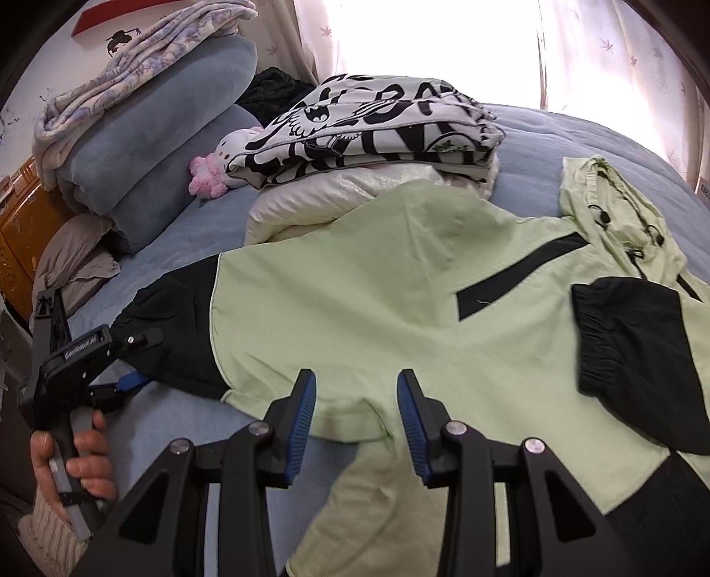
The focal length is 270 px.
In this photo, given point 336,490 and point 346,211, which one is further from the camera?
point 346,211

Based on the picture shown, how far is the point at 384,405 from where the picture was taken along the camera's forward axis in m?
0.151

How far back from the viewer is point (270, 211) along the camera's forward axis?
280 mm

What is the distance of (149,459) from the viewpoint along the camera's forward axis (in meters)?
0.169

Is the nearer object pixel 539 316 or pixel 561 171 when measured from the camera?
pixel 539 316

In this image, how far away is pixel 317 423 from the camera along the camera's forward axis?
0.163m

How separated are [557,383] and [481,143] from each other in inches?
8.17

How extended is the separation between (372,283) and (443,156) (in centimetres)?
13.4

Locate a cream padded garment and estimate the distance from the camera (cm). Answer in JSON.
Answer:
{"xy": [355, 194], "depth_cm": 23.9}

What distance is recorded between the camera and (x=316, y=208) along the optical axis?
0.852ft

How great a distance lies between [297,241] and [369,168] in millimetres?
111

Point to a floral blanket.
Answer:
(141, 57)

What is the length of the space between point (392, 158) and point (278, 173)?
0.126m

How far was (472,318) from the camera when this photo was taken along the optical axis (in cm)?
19.6

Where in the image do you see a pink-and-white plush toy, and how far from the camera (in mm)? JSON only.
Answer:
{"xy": [213, 168], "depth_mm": 496}

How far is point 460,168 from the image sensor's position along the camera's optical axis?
21.9 cm

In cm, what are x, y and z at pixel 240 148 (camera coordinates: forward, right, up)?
(47.9, -25.0, 34.1)

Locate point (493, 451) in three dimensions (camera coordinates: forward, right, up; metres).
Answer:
(0.066, 0.041, -0.044)

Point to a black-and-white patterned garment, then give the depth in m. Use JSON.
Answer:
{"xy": [368, 128], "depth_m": 0.214}

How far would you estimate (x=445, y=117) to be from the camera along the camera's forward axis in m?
0.190

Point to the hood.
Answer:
(616, 213)

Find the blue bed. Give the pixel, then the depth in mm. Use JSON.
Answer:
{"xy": [178, 239], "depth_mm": 446}

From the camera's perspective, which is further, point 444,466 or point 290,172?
point 290,172
